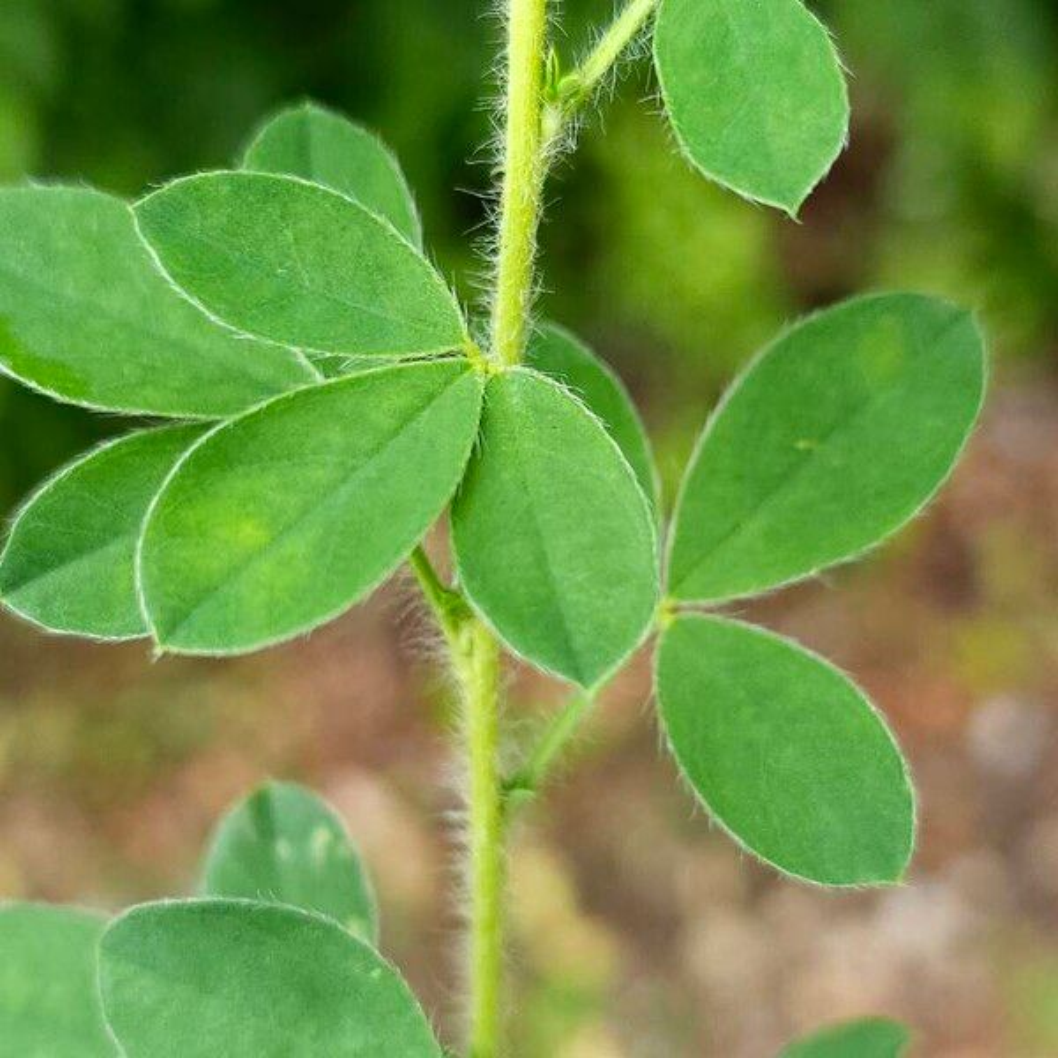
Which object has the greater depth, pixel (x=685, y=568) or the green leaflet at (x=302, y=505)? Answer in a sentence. Pixel (x=685, y=568) sits farther back.
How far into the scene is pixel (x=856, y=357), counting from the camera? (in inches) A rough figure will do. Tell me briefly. Approximately 7 inches.
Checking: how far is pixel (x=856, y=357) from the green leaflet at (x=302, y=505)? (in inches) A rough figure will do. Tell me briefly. approx 2 inches
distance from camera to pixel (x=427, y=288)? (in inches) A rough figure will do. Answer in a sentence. It's 6 inches away.
